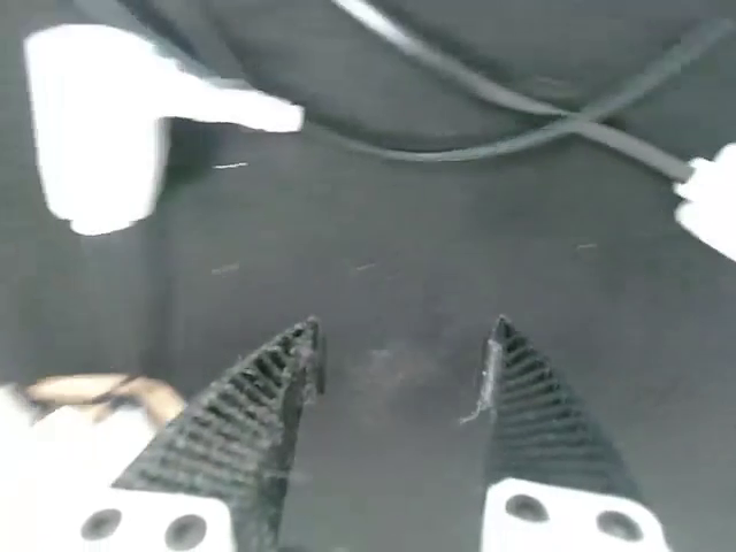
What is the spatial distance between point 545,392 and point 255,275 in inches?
4.39

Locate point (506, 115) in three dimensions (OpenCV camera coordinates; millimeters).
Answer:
(43, -46, 156)

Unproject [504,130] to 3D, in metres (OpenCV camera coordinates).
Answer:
(0.043, -0.042, 0.158)

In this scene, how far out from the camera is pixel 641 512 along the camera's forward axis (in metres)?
0.073

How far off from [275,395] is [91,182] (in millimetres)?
106

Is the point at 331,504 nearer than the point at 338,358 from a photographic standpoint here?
No

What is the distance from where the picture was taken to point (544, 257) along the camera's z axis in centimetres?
18.0

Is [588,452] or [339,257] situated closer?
[588,452]

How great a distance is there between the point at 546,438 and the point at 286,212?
110 mm

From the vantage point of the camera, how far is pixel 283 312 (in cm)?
18.9

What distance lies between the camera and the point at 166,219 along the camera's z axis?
174mm

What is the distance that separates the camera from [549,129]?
157mm

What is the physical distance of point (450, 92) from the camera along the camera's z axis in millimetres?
153

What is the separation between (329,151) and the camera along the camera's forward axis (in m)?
0.162

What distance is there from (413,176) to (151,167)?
82mm

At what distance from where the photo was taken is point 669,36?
0.478ft

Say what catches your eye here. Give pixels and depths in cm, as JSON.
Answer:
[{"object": "white splitter block", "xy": [98, 128], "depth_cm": 15.5}]
